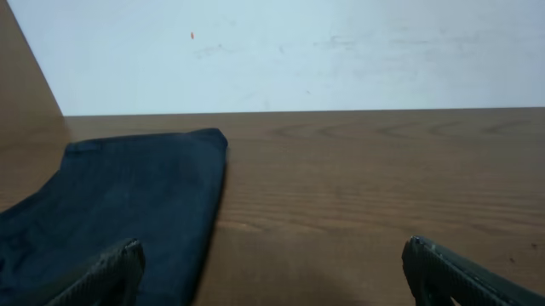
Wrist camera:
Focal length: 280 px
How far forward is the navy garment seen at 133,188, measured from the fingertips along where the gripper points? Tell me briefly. 217 mm from the fingertips.
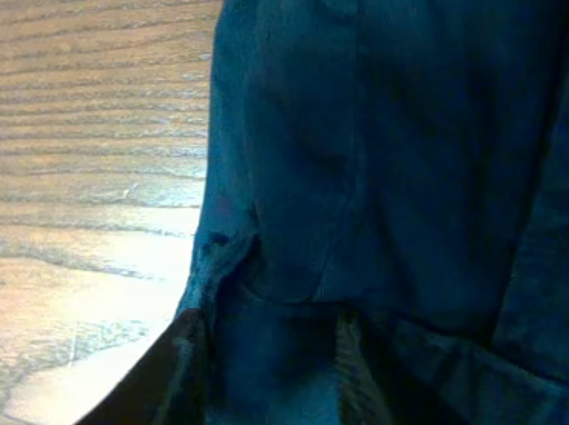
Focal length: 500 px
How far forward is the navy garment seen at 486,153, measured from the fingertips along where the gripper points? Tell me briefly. 41 mm from the fingertips.
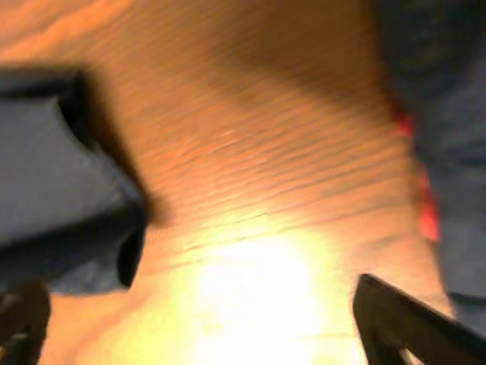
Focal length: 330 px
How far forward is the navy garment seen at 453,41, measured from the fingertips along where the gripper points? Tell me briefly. 82 mm from the fingertips.
